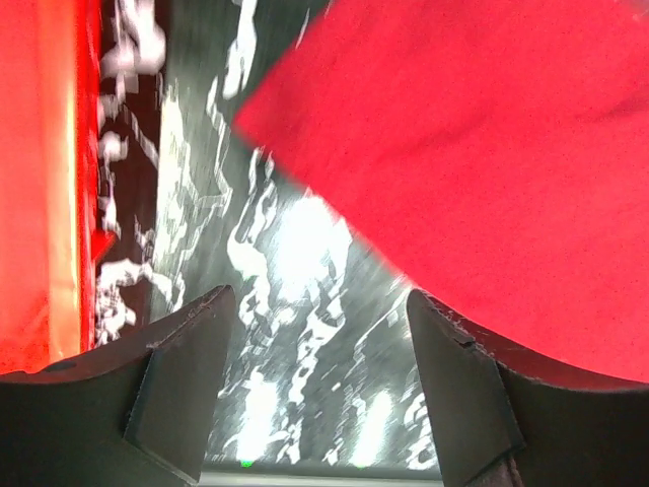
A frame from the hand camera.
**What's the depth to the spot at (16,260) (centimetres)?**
22.8 centimeters

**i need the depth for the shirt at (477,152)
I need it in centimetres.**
25.8 centimeters

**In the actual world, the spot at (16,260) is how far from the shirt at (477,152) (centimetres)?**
28.9 centimeters

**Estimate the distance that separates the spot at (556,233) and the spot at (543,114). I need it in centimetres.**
9.0 centimeters

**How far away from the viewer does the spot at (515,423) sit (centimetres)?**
6.8 centimeters

